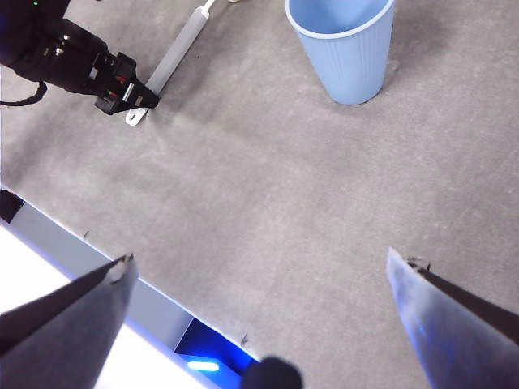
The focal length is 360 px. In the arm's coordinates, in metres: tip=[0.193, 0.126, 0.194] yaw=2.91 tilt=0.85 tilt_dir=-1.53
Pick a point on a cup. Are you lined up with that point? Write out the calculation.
Cup: at (340, 49)
Spot straight below the gripper: (330, 319)
Gap right in the image: about 0.032 m
Gap up in the image: about 0.177 m
Image right, in the arm's axes = (cos(yaw), sin(yaw)) = (cos(2.91), sin(2.91)) = (-0.973, 0.230)
Image up, in the arm's axes = (-sin(yaw), cos(yaw)) = (-0.230, -0.973)
Move = gap right * image right + gap up * image up = 0.032 * (-0.973, 0.230) + 0.177 * (-0.230, -0.973) = (-0.072, -0.165) m
Goal = tip + move = (0.193, 0.126) + (-0.072, -0.165) = (0.121, -0.039) m
Distance to move = sqrt((-0.072)^2 + (-0.165)^2) = 0.180 m
Lined up (within 0.02 m)? 0.180 >= 0.02, so no
